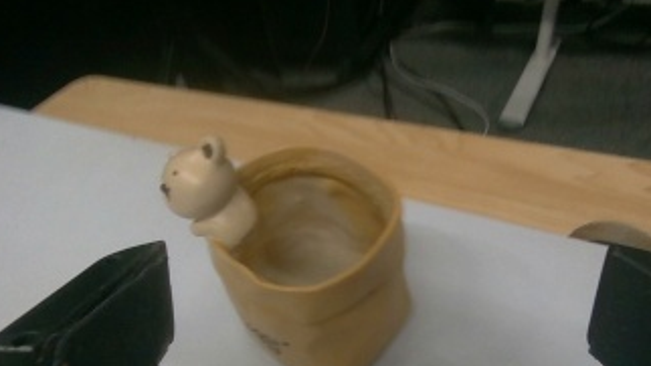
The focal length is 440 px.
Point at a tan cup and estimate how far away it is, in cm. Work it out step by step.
Location: (310, 271)
Edges: (277, 357), (355, 162)
Apparent size = √((355 - 277)² + (357 - 162)²) = 210 px
Real size ≈ 8.4 cm
Distance = focal length · real size / apparent size = 440 · 8.4 / 210 = 17.6 cm
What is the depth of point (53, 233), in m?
0.298
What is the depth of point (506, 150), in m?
0.312
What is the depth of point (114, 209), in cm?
30.4
